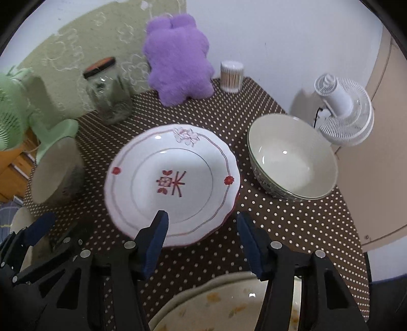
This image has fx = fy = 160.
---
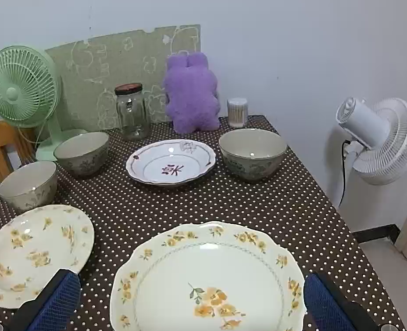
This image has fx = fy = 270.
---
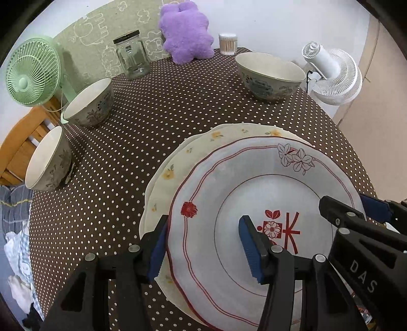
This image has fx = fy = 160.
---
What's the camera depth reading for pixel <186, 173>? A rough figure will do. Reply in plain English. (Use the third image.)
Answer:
The distance between the lens and pixel <186, 173> is 140 millimetres.
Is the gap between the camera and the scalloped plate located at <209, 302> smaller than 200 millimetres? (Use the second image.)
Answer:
No.
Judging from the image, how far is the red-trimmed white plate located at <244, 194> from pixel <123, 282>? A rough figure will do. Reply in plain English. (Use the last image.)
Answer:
A straight line from the red-trimmed white plate located at <244, 194> to pixel <123, 282> would be 116 millimetres long.
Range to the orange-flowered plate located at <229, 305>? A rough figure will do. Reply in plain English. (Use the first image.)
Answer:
The camera is separated from the orange-flowered plate located at <229, 305> by 97 millimetres.
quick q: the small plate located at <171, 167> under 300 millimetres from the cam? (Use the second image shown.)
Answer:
No.
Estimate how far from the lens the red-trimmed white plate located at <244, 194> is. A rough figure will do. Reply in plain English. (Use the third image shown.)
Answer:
From the lens, the red-trimmed white plate located at <244, 194> is about 136 millimetres away.
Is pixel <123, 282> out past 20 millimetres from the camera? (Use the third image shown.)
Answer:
Yes.
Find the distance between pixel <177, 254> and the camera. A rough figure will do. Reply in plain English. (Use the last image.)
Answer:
In camera coordinates, pixel <177, 254> has a depth of 93 millimetres.
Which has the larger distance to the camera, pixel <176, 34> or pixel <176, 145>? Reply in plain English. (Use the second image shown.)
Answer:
Of pixel <176, 34> and pixel <176, 145>, the one farther from the camera is pixel <176, 34>.
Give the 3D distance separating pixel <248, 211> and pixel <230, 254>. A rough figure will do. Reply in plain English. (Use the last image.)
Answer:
Pixel <230, 254> lies at a distance from pixel <248, 211> of about 40 millimetres.
